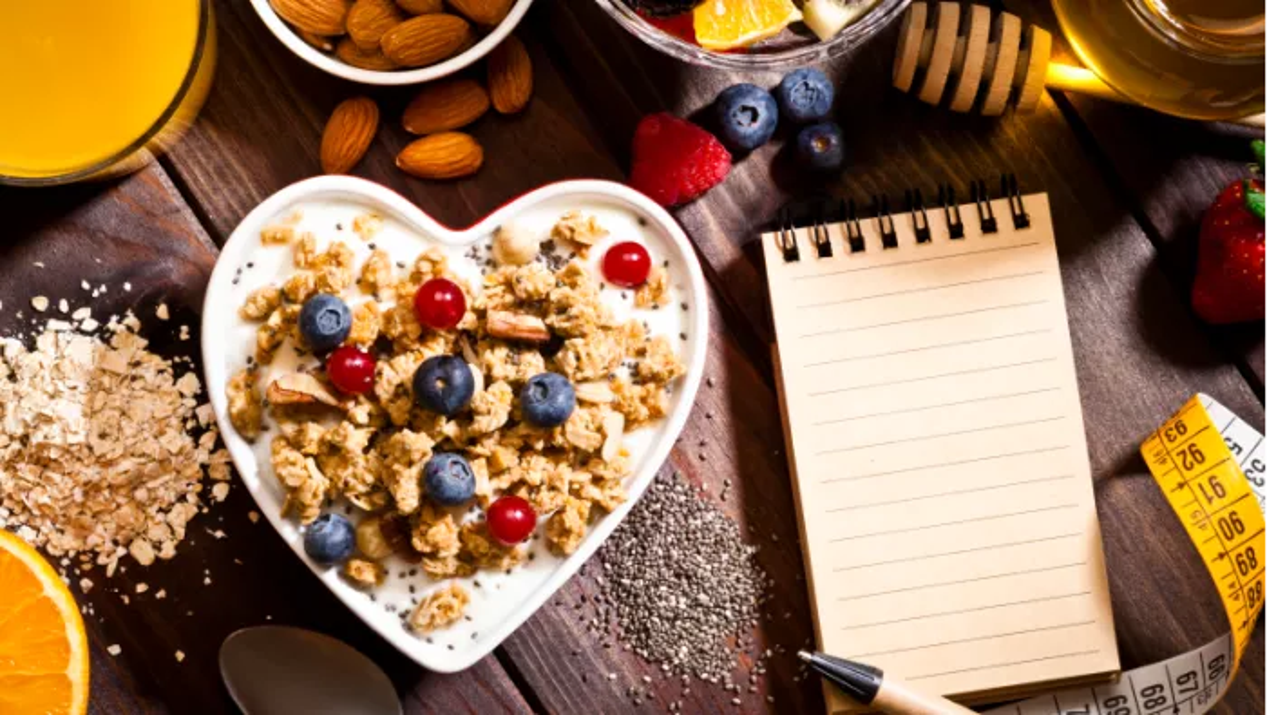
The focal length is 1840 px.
Question: Please tell me the depth of the chia seed pile at (683, 583) as seen from the camera.
[A] 522 mm
[B] 782 mm
Answer: A

Question: If you measured straight from the heart-shaped white bowl at (406, 245) to the chia seed pile at (683, 583) with a ruler, what would you get?
[A] 283 mm
[B] 187 mm
[C] 123 mm
Answer: C

Question: Camera-to-almond at (426, 40) range?
[A] 1275 mm
[B] 801 mm
[C] 315 mm
[D] 503 mm
Answer: D

Question: What's the depth of the heart-shaped white bowl at (406, 245) in this frame?
[A] 947 mm
[B] 509 mm
[C] 1761 mm
Answer: B

Question: Does the spot at pixel (1139, 408) fall at a range of less than 1000 mm from the camera?
[A] Yes
[B] No
Answer: A

Question: Please report the distance between the lens and the spot at pixel (934, 484).
[A] 72 mm
[B] 269 mm
[C] 139 mm
[D] 521 mm
Answer: D

Question: Compute the depth of the spot at pixel (475, 162) in camera coordinates.
[A] 517 mm
[B] 209 mm
[C] 133 mm
[D] 329 mm
Answer: A

Question: What's the distance from my viewpoint to the spot at pixel (1219, 221)?
[A] 517 mm
[B] 982 mm
Answer: A

